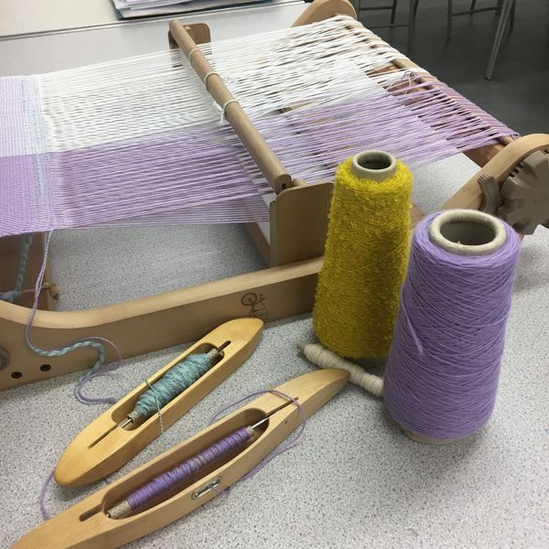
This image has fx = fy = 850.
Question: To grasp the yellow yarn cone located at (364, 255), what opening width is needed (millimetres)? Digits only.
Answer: 73

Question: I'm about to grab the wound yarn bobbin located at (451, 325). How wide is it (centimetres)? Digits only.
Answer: 8.8

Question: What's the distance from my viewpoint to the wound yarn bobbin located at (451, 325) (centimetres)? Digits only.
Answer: 68.0

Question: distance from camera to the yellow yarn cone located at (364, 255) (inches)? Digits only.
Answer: 29.6

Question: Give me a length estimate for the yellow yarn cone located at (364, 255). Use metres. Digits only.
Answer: 0.185

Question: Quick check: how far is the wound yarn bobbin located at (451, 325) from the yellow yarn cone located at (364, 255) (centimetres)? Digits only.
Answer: 11.1

